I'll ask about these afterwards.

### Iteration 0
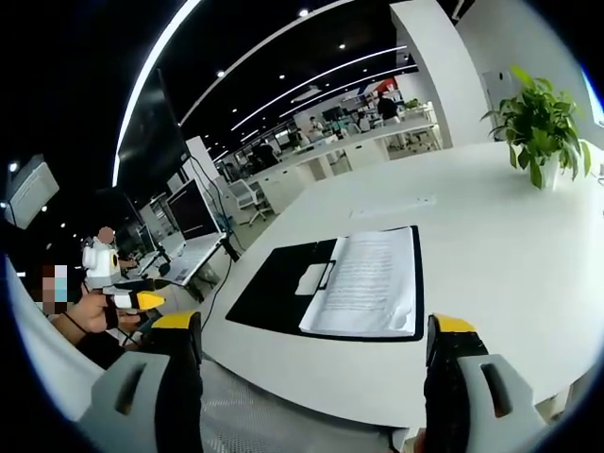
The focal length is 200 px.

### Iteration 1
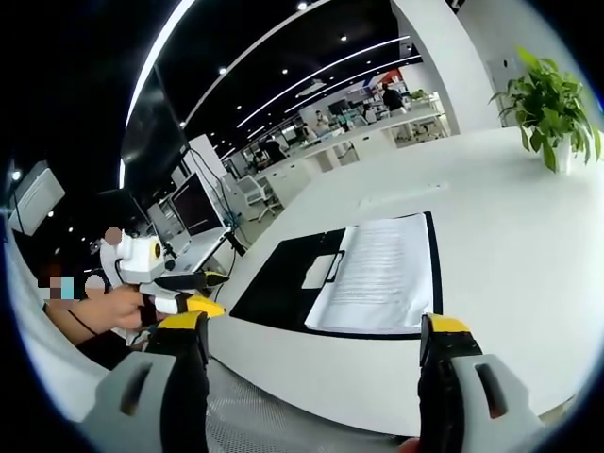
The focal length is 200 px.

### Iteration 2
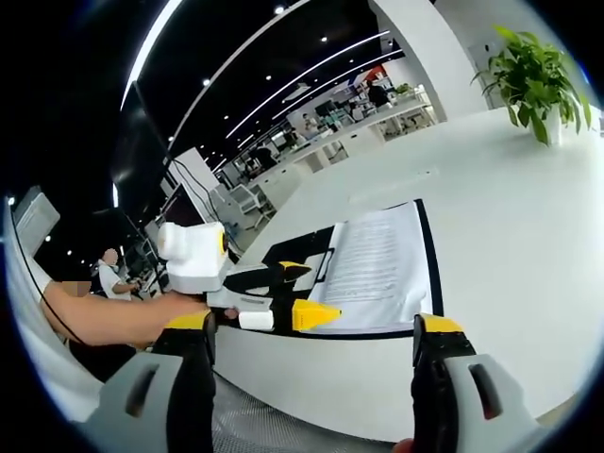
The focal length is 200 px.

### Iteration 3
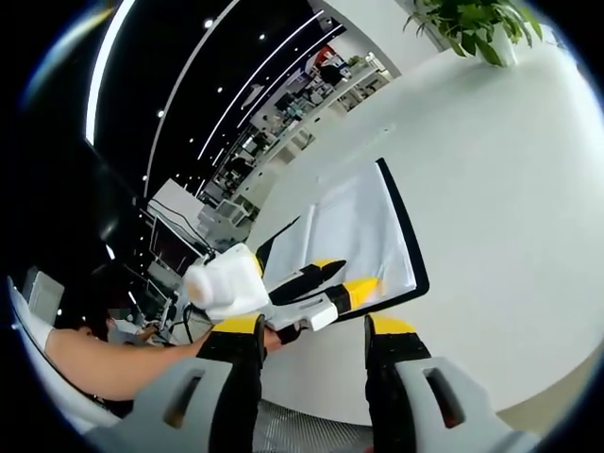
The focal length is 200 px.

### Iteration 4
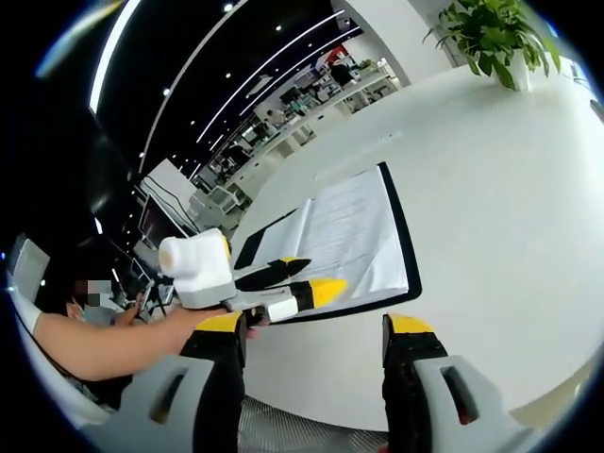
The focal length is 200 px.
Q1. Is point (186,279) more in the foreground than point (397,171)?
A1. yep

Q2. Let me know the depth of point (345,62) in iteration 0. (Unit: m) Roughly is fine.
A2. 3.6 m

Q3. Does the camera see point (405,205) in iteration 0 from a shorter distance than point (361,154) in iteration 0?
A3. yep

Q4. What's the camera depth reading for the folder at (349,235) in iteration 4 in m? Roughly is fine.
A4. 0.3 m

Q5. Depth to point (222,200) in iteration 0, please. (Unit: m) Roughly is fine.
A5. 3.7 m

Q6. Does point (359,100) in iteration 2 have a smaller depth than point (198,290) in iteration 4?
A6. nope

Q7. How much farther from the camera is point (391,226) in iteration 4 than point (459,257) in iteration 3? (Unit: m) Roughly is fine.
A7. 0.1 m

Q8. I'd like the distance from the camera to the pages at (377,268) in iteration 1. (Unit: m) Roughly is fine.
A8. 0.4 m

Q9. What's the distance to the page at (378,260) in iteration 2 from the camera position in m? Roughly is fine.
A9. 0.3 m

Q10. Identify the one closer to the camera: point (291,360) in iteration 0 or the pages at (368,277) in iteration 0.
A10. point (291,360) in iteration 0

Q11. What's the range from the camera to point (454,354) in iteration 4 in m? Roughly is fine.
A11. 0.1 m

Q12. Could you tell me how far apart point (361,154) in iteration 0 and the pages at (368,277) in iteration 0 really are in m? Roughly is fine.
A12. 2.3 m

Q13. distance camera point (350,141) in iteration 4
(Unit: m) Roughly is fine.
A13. 0.7 m

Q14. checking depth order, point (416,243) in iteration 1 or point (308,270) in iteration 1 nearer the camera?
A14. point (416,243) in iteration 1

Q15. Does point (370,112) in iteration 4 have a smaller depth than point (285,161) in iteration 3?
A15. yep

